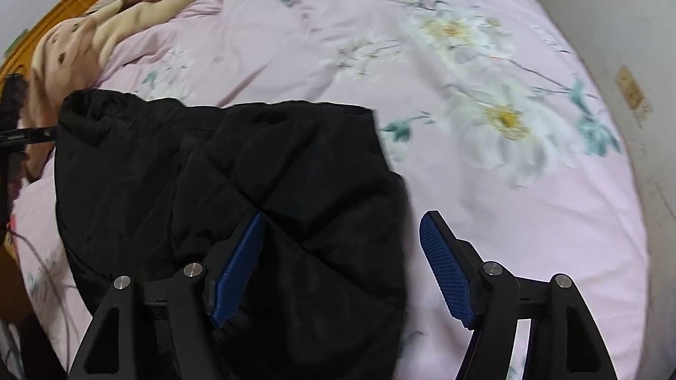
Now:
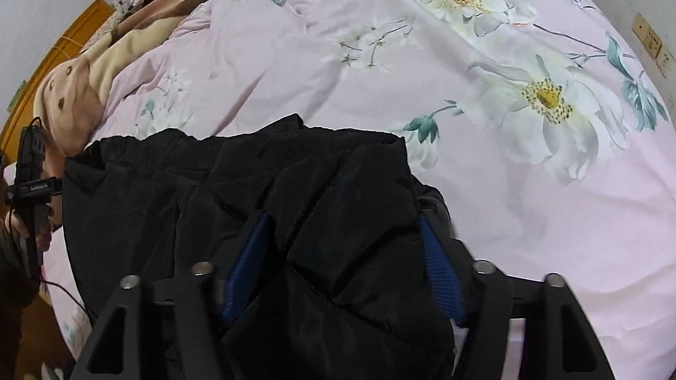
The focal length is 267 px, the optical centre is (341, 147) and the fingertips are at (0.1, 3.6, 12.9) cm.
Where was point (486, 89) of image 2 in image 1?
[455, 106]
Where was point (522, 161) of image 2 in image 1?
[477, 166]
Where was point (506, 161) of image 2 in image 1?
[463, 165]
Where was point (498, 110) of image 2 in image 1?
[462, 124]
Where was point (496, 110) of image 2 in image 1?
[461, 124]
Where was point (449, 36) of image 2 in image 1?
[433, 59]
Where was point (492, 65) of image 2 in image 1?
[465, 88]
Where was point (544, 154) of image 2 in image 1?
[497, 162]
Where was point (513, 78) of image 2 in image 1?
[480, 100]
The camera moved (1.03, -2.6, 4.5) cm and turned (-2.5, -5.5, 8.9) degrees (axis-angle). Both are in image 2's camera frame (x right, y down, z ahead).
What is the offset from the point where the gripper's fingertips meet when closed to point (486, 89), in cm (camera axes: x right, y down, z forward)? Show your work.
Match in image 1: (455, 106)
Lens distortion: too large to triangulate
Depth by eye ≈ 22.7 cm
Right of the camera ≈ 14.1 cm
Down from the camera ≈ -5.6 cm
From the fingertips = (right, down, depth) - fingertips = (14.1, -5.6, 22.7) - (0.1, 3.6, 12.9) = (14.0, -9.2, 9.8) cm
Would closing now pinch that exact spot? no
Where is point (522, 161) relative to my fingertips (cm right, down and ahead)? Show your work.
Match in image 1: (477, 166)
Lens distortion: too large to triangulate
Depth by eye ≈ 18.4 cm
Right of the camera ≈ 15.0 cm
Down from the camera ≈ 1.1 cm
From the fingertips = (right, down, depth) - fingertips = (15.0, 1.1, 18.4) - (0.1, 3.6, 12.9) = (14.9, -2.5, 5.5) cm
Would closing now pinch that exact spot? no
